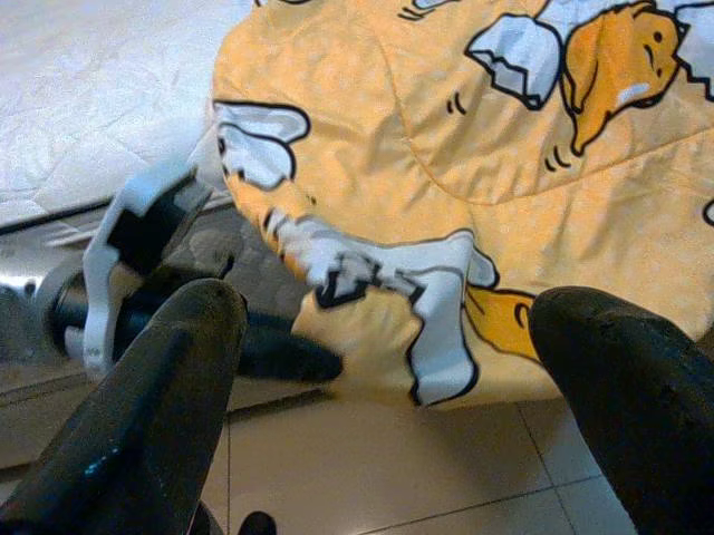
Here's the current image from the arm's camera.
> The point at column 527, row 91 is how far from the camera?
About 46.4 centimetres.
> I need the actual distance from the point at column 23, row 338 to the point at column 148, row 288, not the on-screen one.
About 6.6 centimetres.
> Of the point at column 154, row 411 and the point at column 34, row 274, is the latter farther from the camera?
Yep.
> Where along the depth axis is the point at column 148, row 288, counting from the camera?
About 21.6 centimetres.
> From where this photo was taken, how far away is the point at column 23, row 338?
About 21.9 centimetres.
> Of the two, the point at column 585, row 360 and the point at column 354, row 315, which is closest to the camera?
The point at column 585, row 360.
